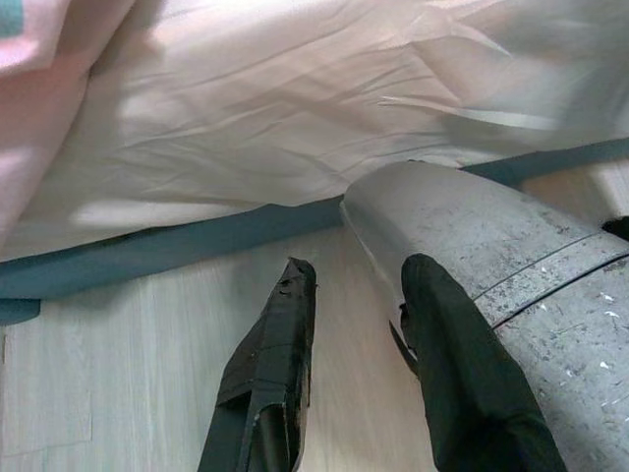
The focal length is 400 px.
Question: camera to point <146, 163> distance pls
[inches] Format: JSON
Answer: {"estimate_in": 12.3}

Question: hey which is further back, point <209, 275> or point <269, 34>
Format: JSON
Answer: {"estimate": "point <209, 275>"}

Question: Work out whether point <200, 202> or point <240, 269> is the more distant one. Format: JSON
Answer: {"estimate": "point <240, 269>"}

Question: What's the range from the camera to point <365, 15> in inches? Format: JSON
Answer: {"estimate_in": 8.9}

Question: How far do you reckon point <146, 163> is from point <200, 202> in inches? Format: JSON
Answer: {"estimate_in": 3.2}

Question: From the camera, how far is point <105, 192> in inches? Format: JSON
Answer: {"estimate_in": 13.3}

